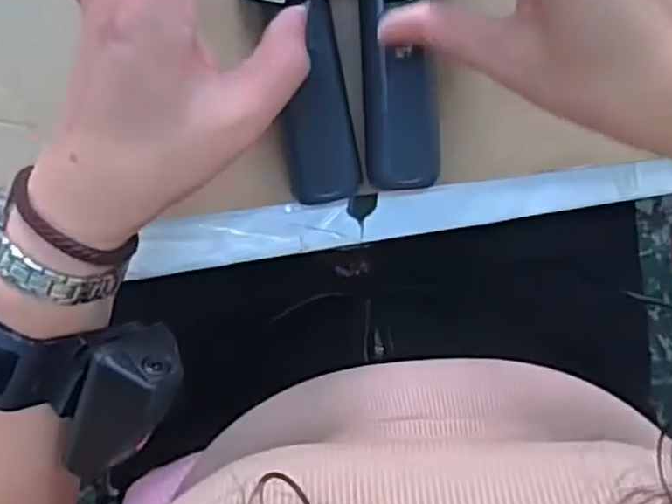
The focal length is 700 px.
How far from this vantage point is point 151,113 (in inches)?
9.65

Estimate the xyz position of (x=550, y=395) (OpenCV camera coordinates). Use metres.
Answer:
(0.108, 0.069, 0.367)

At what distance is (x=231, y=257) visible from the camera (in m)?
0.383

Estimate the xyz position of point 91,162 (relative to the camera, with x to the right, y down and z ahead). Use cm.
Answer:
(-8.9, -3.4, 25.2)

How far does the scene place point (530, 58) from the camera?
245 millimetres

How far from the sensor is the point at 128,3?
230mm

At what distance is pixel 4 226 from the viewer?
27.0cm

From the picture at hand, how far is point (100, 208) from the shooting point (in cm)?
25.6

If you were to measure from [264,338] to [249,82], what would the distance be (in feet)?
1.080

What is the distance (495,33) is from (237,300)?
1.176 feet

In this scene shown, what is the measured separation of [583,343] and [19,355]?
0.425 m

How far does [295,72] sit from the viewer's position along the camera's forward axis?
10.77 inches

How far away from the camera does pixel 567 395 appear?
370mm

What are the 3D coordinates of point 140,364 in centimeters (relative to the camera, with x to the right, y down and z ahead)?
(-7.5, 4.0, 27.9)

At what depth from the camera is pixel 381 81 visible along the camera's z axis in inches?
13.19

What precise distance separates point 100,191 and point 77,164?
0.044 feet
